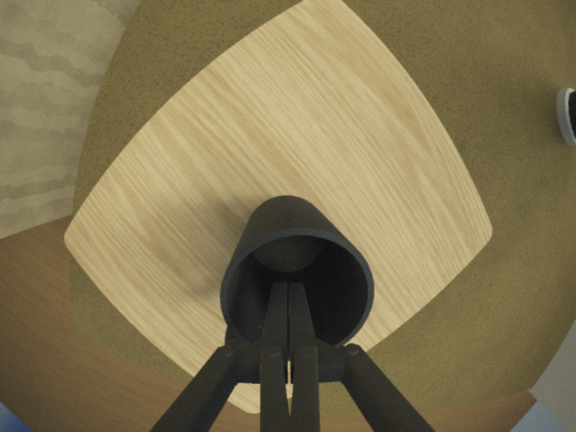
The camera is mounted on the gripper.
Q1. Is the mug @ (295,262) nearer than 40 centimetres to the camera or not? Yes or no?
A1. Yes

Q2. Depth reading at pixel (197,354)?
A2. 22.9 centimetres

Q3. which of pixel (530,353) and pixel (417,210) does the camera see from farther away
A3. Pixel (530,353)

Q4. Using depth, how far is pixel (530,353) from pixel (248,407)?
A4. 54.2 centimetres

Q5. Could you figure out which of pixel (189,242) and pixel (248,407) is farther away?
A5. Pixel (248,407)

